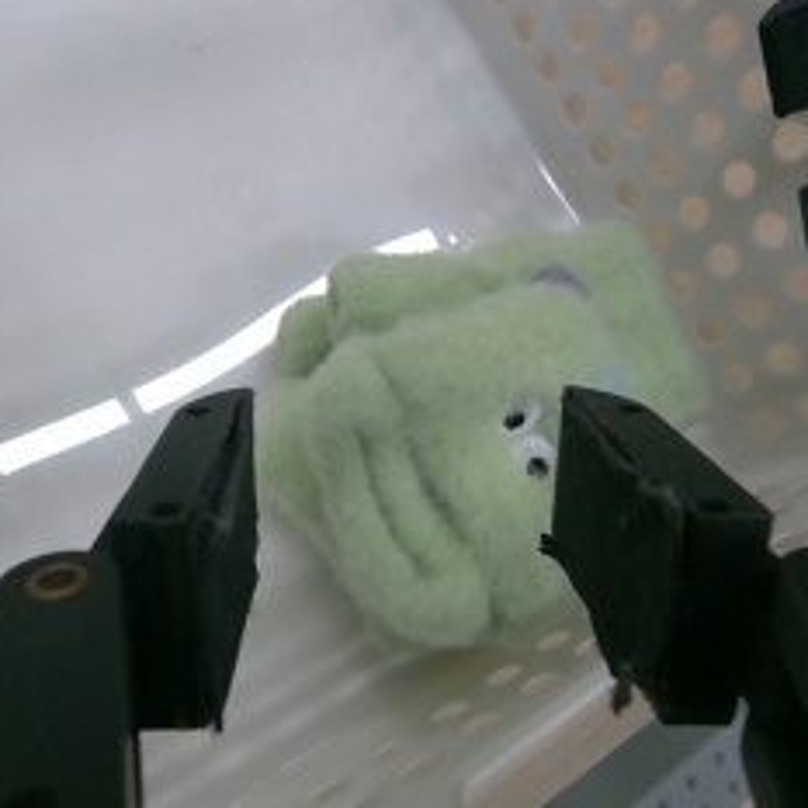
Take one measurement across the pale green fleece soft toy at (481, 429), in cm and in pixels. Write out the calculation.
Actual size ≈ 8.3 cm
Opposite edges: (460, 253), (505, 628)
Apparent size = √((505 - 460)² + (628 - 253)²) = 378 px
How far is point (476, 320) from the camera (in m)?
0.15
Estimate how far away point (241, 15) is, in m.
0.23
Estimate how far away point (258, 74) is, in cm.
22.1
